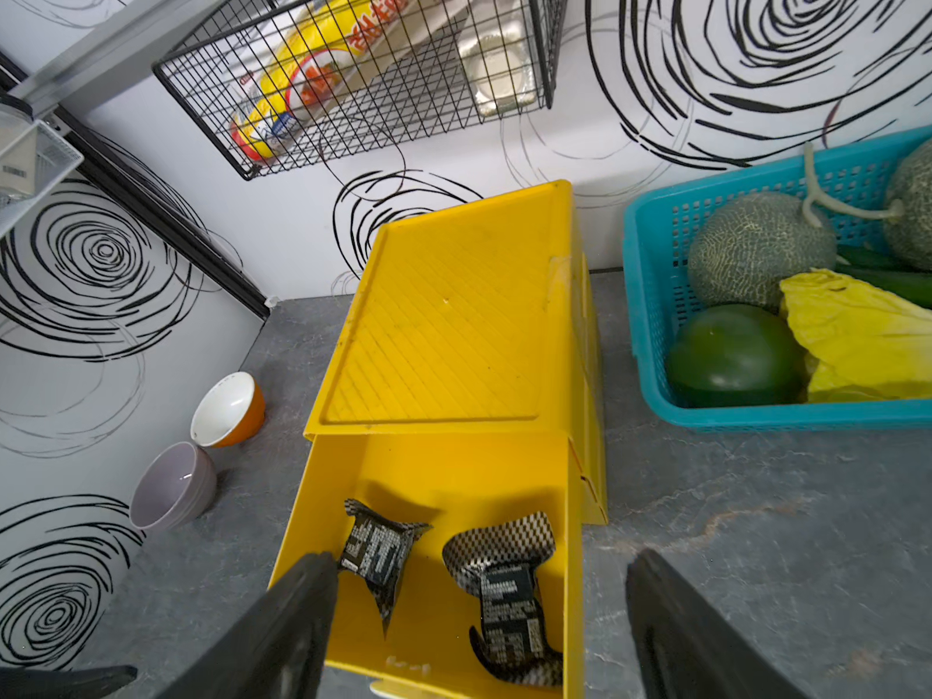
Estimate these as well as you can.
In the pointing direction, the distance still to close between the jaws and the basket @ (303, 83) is 0.240 m.
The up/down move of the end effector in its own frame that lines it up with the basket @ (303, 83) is 0.119 m up.
